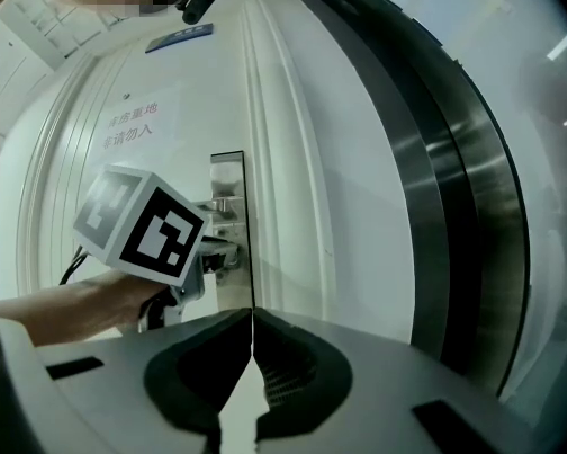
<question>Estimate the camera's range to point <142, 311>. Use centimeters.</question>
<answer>11.6 cm.</answer>
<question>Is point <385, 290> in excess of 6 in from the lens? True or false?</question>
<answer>True.</answer>
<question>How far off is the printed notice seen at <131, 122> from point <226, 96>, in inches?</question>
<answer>10.8 in.</answer>
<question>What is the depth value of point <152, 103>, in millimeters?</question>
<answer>316 mm.</answer>
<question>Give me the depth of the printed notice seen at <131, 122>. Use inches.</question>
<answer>11.9 in.</answer>
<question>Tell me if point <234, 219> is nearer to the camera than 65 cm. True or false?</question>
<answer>True.</answer>
